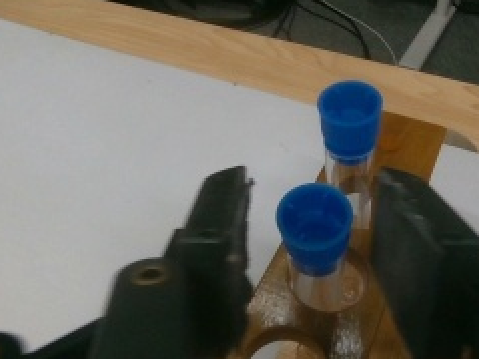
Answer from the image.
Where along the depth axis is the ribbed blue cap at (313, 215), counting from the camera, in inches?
3.1 inches.
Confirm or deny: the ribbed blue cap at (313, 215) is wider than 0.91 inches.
No.
